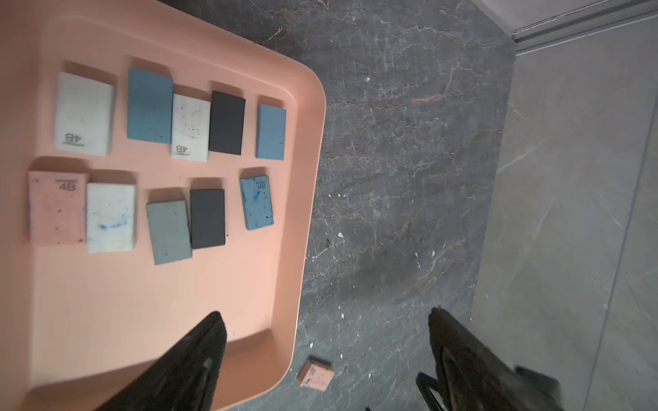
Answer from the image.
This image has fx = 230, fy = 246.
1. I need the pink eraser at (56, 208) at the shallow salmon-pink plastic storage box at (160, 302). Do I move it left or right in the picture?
right
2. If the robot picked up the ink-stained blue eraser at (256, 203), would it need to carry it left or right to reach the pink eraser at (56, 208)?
left
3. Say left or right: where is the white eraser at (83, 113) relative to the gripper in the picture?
left
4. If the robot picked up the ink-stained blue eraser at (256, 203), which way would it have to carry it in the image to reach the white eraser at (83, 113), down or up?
up
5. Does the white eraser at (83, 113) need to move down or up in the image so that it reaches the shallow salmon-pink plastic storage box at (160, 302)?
down
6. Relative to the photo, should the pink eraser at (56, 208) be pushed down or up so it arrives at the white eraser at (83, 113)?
up
